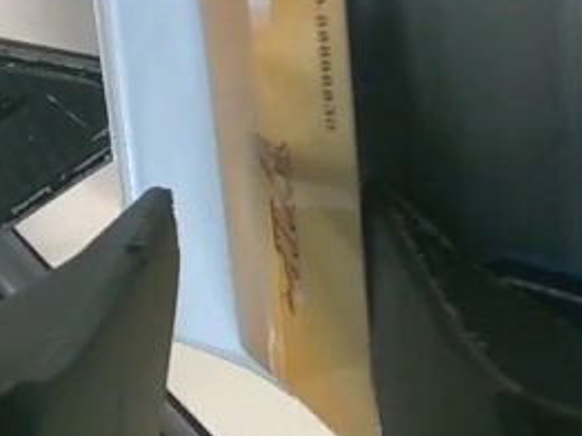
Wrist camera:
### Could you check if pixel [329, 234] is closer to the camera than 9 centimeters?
nope

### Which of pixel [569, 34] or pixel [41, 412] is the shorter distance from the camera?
pixel [41, 412]

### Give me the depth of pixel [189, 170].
around 17.9 centimeters

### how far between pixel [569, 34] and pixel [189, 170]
around 8.7 centimeters

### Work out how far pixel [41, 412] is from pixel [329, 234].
around 8.4 centimeters

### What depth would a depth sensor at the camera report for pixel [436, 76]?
around 13.8 centimeters

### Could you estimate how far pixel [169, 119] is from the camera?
around 17.6 centimeters

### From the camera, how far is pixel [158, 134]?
around 17.9 centimeters

